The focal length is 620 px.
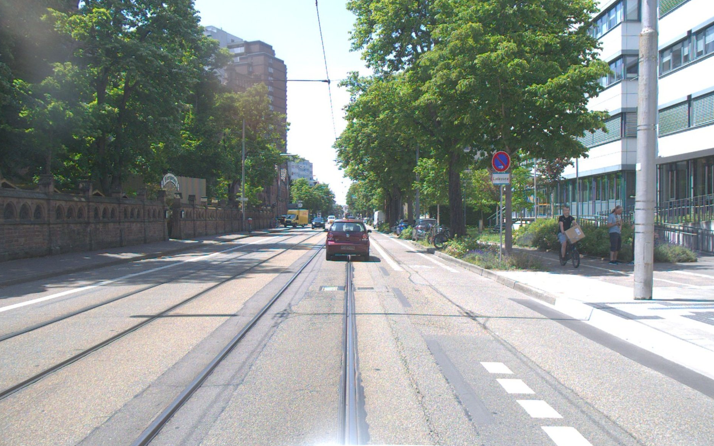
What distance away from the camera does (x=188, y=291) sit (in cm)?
1289

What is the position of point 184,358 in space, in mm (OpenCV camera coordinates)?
(-1904, 1425, 6825)

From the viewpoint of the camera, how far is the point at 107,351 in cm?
724

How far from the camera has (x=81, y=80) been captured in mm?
27584

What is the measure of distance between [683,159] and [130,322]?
3002 cm

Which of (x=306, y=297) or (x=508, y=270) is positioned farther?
(x=508, y=270)

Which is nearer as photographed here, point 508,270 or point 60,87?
point 508,270

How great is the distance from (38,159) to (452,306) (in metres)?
28.6

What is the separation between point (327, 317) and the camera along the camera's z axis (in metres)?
9.57

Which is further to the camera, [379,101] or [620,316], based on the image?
[379,101]

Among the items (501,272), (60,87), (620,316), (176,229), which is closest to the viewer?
(620,316)

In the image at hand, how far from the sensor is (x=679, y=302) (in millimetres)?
10329

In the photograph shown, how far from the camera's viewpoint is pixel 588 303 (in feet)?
34.4

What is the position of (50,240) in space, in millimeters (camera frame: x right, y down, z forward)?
(-11194, 603, 22621)

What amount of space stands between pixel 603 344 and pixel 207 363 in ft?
16.3

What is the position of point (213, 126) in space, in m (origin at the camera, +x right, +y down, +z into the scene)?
(-13.99, -8.99, 60.00)

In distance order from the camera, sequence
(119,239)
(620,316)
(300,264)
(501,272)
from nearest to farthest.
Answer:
(620,316) < (501,272) < (300,264) < (119,239)

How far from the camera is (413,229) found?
149ft

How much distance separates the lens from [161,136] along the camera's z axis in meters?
37.9

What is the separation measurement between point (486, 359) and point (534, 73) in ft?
47.1

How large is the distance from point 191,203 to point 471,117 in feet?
96.2

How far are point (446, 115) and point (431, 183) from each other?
12.7 metres

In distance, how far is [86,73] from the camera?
2758 cm
